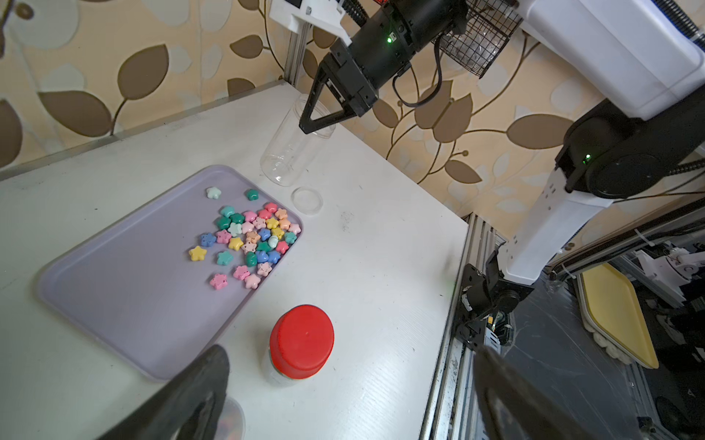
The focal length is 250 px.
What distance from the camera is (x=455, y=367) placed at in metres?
0.461

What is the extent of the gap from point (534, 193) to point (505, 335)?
0.370 m

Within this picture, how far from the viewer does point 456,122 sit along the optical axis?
668 millimetres

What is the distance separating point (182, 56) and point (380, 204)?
0.513 meters

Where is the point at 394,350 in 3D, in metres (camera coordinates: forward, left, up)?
(0.436, -0.075, -0.218)

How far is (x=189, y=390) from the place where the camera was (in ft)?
0.236

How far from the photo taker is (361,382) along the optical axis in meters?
0.387

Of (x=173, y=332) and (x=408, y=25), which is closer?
(x=408, y=25)

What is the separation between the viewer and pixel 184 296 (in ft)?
1.167

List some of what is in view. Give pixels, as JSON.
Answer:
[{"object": "loose clear lid", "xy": [307, 200]}, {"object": "clear jar", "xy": [290, 152]}]

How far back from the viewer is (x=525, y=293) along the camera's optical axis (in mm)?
455

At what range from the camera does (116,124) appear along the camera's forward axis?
46.5 cm

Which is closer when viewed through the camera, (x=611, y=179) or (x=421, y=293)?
(x=611, y=179)

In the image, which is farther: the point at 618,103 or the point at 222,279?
the point at 222,279

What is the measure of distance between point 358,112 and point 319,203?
0.969 ft

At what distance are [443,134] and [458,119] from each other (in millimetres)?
52

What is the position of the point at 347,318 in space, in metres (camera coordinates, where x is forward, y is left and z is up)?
(0.434, 0.008, -0.164)

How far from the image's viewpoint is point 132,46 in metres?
0.418
